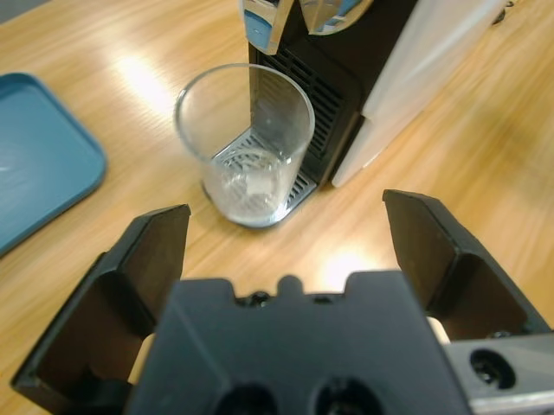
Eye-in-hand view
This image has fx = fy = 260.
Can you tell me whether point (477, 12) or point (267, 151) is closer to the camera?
Point (477, 12).
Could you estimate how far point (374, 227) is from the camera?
24.2 cm.
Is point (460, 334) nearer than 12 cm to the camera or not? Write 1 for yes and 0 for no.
1
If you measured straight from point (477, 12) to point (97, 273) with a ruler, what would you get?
22.3 cm.
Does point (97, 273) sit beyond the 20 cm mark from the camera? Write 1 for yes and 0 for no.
0
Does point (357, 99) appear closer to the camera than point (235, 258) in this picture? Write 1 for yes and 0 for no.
1
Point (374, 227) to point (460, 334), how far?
17.0 cm.
